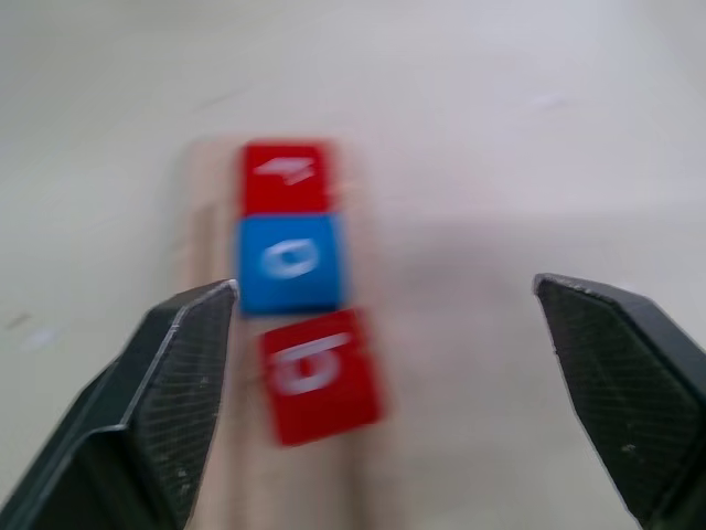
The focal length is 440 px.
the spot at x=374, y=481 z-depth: 112 mm
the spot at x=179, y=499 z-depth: 66 mm
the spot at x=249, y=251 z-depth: 137 mm
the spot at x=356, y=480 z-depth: 112 mm
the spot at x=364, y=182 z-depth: 157 mm
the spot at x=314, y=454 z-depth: 115 mm
